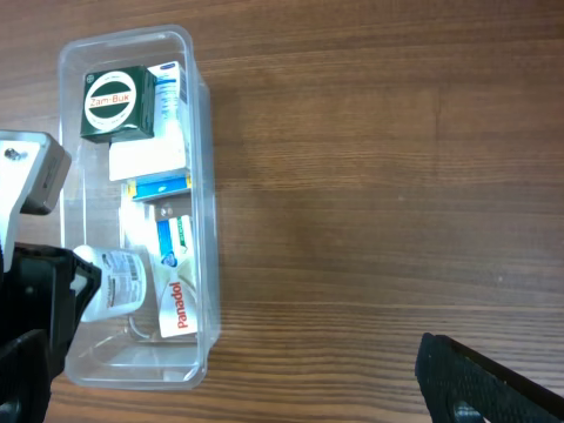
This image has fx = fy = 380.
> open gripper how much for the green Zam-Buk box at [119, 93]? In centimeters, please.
I'd say 6.5 centimeters.
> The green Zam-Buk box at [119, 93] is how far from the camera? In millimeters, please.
The depth is 344 millimeters.
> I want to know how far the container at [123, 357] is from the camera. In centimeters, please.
Approximately 38.0 centimeters.
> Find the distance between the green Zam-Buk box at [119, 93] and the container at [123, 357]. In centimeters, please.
It's about 25.6 centimeters.
